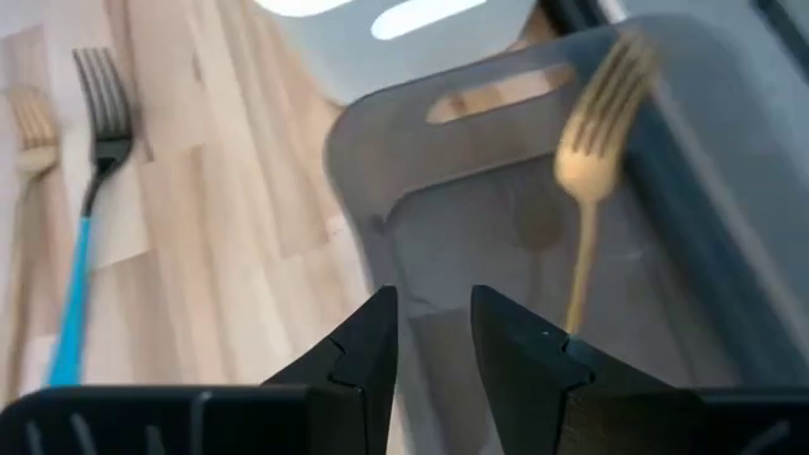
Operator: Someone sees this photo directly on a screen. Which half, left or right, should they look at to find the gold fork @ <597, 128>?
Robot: right
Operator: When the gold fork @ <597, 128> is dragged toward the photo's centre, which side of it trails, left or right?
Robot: right
